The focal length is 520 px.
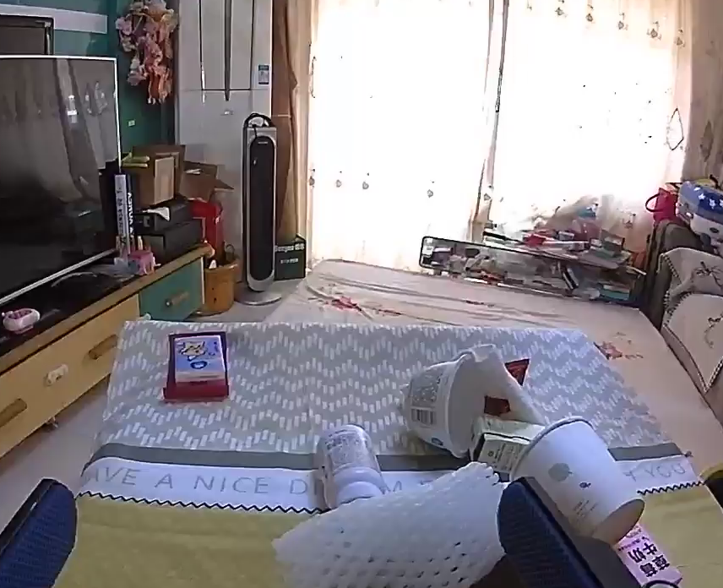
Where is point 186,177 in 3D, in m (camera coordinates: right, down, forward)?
(-0.836, -0.581, 2.399)

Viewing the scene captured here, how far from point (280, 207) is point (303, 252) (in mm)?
300

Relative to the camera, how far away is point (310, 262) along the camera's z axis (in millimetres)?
3262

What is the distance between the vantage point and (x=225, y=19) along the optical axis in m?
2.479

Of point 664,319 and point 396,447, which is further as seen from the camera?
point 664,319

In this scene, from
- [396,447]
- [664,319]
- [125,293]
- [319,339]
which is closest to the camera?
[396,447]

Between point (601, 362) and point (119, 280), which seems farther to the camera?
point (119, 280)

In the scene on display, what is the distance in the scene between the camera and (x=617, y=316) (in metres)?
2.487

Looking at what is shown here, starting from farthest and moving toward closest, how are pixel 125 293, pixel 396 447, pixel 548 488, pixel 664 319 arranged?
1. pixel 664 319
2. pixel 125 293
3. pixel 396 447
4. pixel 548 488

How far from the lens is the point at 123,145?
2.388 m

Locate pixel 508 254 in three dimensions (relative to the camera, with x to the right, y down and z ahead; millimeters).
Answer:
(841, -231, 2882)

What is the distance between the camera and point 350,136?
309.8 centimetres

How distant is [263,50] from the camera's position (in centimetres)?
263.9

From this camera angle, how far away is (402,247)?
3.240 meters

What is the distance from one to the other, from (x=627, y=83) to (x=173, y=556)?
3262 mm

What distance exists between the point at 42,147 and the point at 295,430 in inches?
67.68

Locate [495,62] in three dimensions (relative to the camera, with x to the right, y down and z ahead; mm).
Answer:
(821, -1362, 2790)

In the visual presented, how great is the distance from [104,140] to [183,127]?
2.222ft

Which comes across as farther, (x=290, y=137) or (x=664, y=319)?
(x=290, y=137)

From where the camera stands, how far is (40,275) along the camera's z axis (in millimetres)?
1715

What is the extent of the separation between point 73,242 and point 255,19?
158.9cm

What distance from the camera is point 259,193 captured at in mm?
2691

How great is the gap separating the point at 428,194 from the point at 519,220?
575mm
